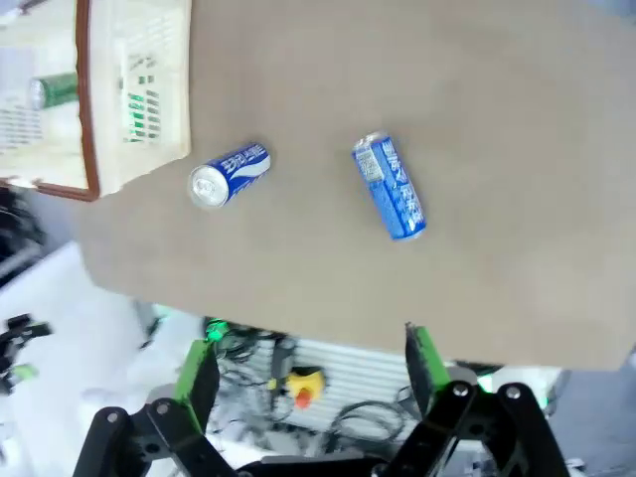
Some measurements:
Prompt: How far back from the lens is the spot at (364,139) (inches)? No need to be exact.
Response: Measured from the camera, the spot at (364,139) is 16 in away.

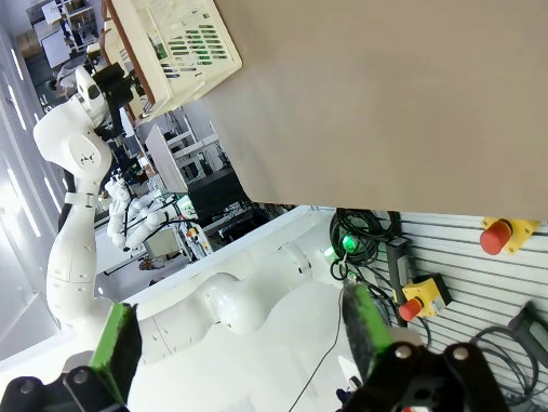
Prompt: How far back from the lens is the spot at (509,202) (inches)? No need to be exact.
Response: Measured from the camera, the spot at (509,202) is 14 in away.

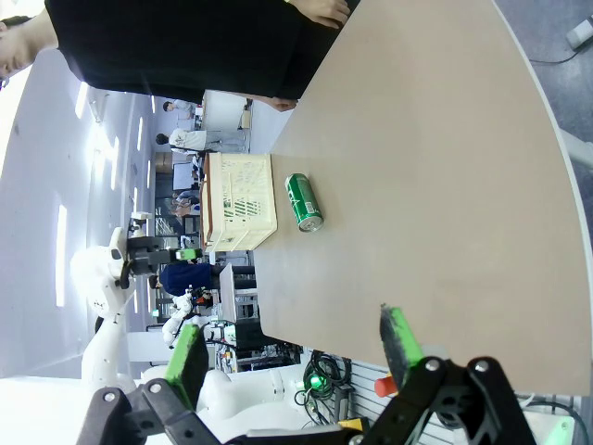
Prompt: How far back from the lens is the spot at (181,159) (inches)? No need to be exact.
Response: Measured from the camera, the spot at (181,159) is 203 in away.

